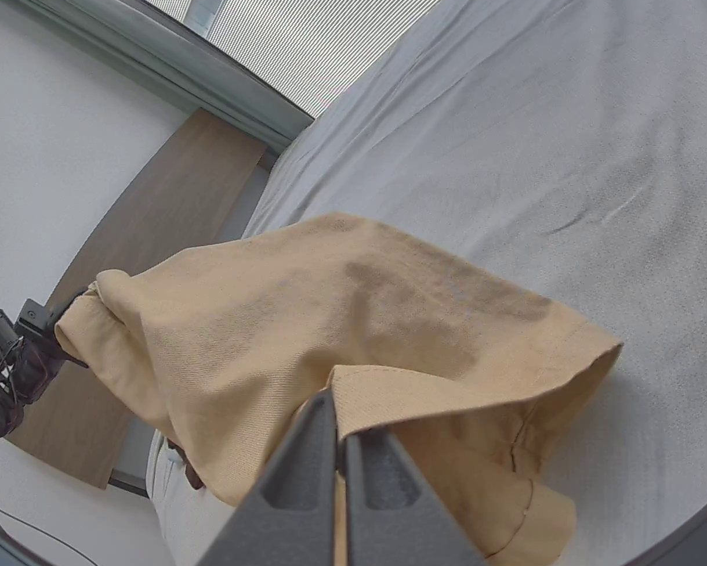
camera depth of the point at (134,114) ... 1019mm
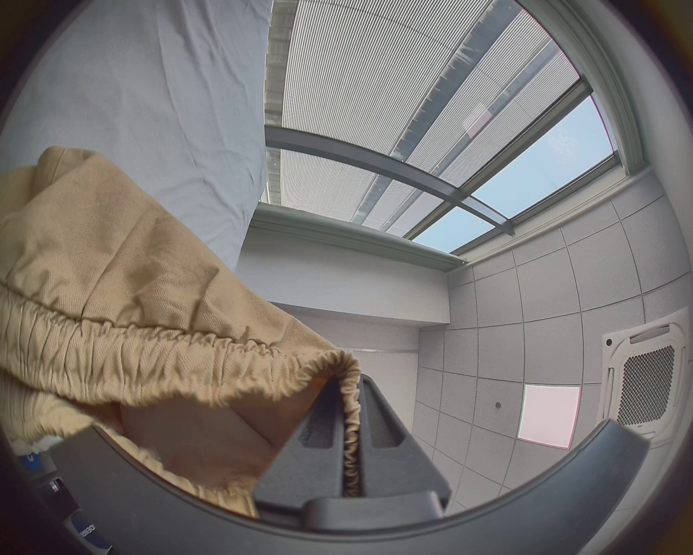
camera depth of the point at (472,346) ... 2058mm
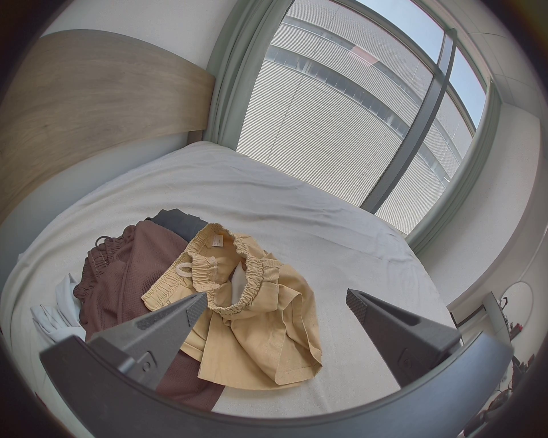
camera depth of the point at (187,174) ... 536mm
